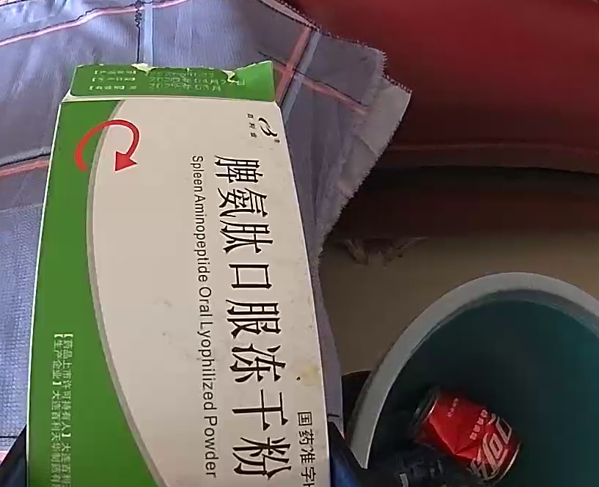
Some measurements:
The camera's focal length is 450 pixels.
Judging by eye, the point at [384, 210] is 57.1 cm from the camera.
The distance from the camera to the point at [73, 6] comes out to 31.0 cm.
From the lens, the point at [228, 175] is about 12.7 cm away.
